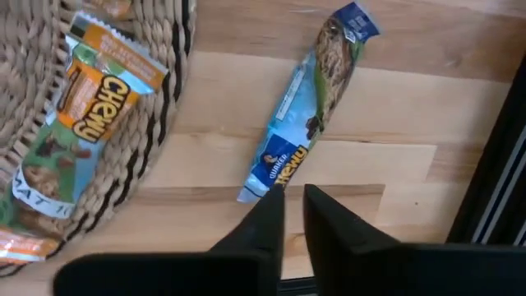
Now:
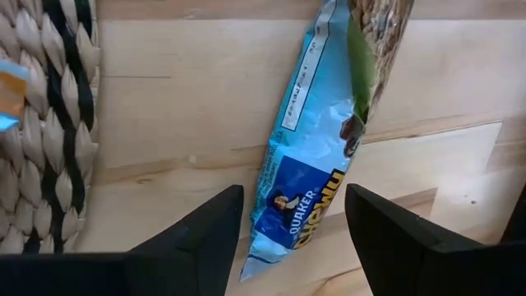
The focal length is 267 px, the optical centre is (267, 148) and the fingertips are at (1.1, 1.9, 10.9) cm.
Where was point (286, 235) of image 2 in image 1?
[267, 178]
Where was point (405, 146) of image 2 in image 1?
[358, 148]
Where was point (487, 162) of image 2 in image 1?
[427, 174]
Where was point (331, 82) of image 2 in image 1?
[305, 96]
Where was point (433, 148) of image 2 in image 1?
[380, 153]
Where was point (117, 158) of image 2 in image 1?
[183, 119]
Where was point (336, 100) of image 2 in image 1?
[307, 107]
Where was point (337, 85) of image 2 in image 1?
[308, 98]
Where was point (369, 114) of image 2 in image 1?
[324, 117]
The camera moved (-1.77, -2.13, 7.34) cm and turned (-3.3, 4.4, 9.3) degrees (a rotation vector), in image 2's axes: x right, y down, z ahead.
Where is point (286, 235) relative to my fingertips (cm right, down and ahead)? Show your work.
Same point in image 1: (267, 178)
Lens distortion: small
Without the rotation = (267, 178) rotated by (3.3, -4.4, -9.3) degrees = (250, 164)
Disparity in y = 164 - 235 = -71 px
Pixels from centre = 164 - 148 = 16 px
Depth = (focal length · move down - pixels from centre · move ahead) / disparity = (267 · (-2.13) - 16 · 7.34) / (-71) = (-568.71 - 117.44) / (-71) = -686.15 / (-71) = 9.7 cm
Right of the camera = (x - centre x) · depth / focal length = (286 - 267) · 9.7 / 267 = 0.7 cm
Down from the camera = (y - centre y) · depth / focal length = (235 - 148) · 9.7 / 267 = 3.2 cm
From the fingertips = (right, down, depth) - fingertips = (0.7, 3.2, 9.7) - (1.1, 1.9, 10.9) = (-0.4, 1.3, -1.2) cm
Between the fingers? yes
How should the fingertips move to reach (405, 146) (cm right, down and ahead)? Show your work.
Same point in image 1: (358, 148)
Lens distortion: small
Without the rotation = (358, 148) rotated by (3.3, -4.4, -9.3) degrees = (334, 120)
Disparity in x = 334 - 405 = -71 px
Pixels from centre = 334 - 267 = 67 px
Depth = (focal length · move right - pixels from centre · move ahead) / disparity = (267 · (-1.77) - 67 · 7.34) / (-71) = (-472.59 - 491.78) / (-71) = -964.37 / (-71) = 13.6 cm
Right of the camera = (x - centre x) · depth / focal length = (405 - 267) · 13.6 / 267 = 7.0 cm
Down from the camera = (y - centre y) · depth / focal length = (146 - 148) · 13.6 / 267 = -0.1 cm
From the fingertips = (right, down, depth) - fingertips = (7.0, -0.1, 13.6) - (1.1, 1.9, 10.9) = (5.9, -2.0, 2.7) cm
Between the fingers? no
